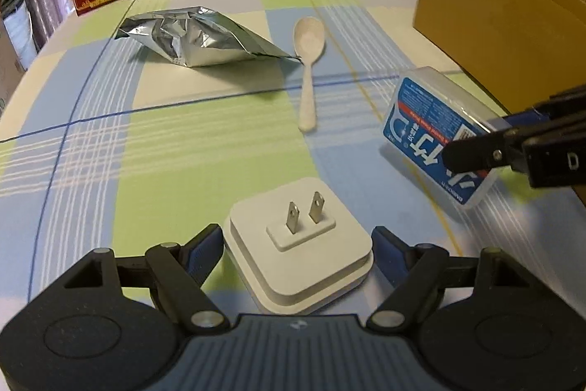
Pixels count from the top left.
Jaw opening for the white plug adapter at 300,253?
about 0.059 m
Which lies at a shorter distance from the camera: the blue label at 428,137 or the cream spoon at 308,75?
the blue label
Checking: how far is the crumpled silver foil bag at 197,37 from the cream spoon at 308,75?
about 0.111 m
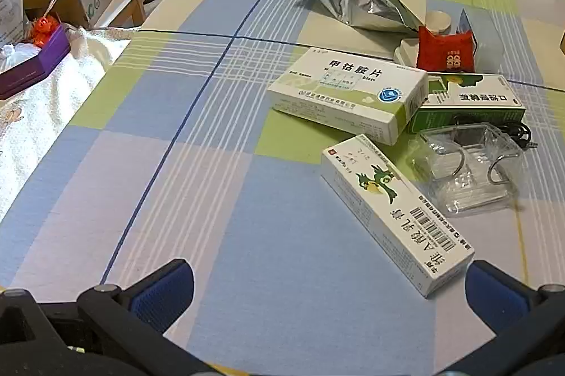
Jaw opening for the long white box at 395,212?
about 0.044 m
